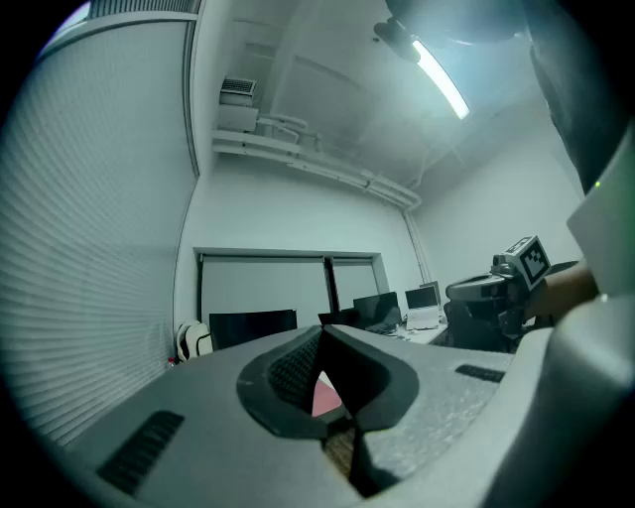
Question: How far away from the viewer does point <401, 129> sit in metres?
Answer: 1.88 m.

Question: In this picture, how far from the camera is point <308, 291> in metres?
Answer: 1.57 m.

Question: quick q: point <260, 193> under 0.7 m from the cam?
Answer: No.

